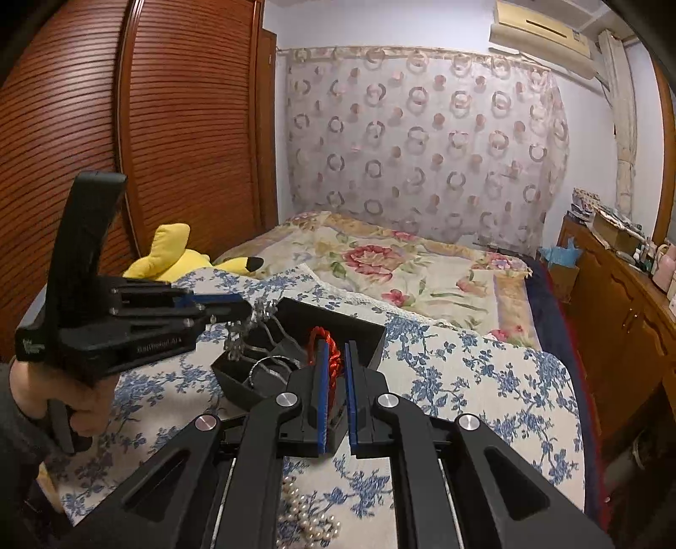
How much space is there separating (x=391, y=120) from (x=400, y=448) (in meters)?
2.091

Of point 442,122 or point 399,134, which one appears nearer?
point 442,122

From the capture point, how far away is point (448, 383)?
10.36 inches

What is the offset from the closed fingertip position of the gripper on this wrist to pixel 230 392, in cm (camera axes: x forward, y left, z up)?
(9.4, 10.5, -6.9)

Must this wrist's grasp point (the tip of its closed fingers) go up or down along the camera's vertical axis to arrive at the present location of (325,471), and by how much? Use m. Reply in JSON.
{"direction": "down", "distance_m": 0.125}

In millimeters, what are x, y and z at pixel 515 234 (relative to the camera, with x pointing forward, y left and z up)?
(1657, -1391, 397)

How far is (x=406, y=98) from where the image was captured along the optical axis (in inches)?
59.95

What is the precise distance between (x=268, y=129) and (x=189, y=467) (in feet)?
7.379

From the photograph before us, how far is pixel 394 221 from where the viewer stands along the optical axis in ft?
6.781

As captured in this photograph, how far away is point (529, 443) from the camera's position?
7.03 inches

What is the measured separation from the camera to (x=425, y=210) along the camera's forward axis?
1.918m

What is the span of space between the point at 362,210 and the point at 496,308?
1528 millimetres

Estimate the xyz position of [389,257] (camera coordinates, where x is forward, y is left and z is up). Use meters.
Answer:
(1.162, -0.238, 0.126)

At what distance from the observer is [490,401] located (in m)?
0.235

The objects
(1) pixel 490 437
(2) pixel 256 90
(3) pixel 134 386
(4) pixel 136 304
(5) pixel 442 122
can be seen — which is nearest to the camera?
(1) pixel 490 437

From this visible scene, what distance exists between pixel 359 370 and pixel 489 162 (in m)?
2.033

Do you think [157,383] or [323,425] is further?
[157,383]

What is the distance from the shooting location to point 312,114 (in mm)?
1830

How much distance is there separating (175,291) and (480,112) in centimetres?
207.7

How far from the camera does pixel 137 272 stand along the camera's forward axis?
1.699ft

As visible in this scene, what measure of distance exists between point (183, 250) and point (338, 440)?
26.83 inches

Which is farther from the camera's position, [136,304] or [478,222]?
[478,222]

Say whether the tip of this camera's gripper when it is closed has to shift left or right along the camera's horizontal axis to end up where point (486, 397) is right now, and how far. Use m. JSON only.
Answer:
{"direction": "right", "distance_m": 0.170}

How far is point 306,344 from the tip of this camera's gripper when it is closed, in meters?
0.193

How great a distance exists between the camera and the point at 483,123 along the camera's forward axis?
1.391 meters

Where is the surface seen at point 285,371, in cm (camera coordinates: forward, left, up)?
(27.2, 5.6, -9.5)

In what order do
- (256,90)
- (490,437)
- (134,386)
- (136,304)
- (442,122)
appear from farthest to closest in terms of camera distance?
(442,122) > (256,90) > (134,386) > (136,304) > (490,437)
